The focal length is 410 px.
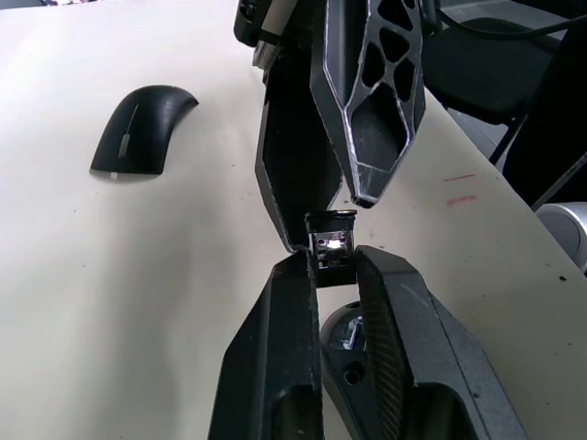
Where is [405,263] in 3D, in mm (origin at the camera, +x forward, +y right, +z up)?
(83, 23, -9)

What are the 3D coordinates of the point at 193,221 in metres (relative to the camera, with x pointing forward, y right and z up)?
(0.262, -0.064, -0.001)

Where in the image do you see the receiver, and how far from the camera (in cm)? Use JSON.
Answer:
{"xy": [331, 246], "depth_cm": 10.5}

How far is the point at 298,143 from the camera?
0.144m

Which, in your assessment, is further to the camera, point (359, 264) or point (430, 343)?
point (359, 264)

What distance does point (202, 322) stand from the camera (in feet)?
0.691

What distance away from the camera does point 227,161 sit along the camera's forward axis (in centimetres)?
30.3

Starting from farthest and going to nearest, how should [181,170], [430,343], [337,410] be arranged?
[181,170]
[337,410]
[430,343]

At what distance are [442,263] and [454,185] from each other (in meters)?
0.066

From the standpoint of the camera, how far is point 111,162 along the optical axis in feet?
0.990

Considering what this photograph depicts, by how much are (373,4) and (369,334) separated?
74mm

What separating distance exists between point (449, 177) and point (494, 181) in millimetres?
29

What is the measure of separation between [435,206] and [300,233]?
0.496 feet

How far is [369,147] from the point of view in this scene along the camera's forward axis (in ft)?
0.284

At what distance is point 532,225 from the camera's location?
0.235m

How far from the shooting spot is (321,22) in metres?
0.092

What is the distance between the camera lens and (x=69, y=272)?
242 millimetres

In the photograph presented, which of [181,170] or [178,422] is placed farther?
[181,170]
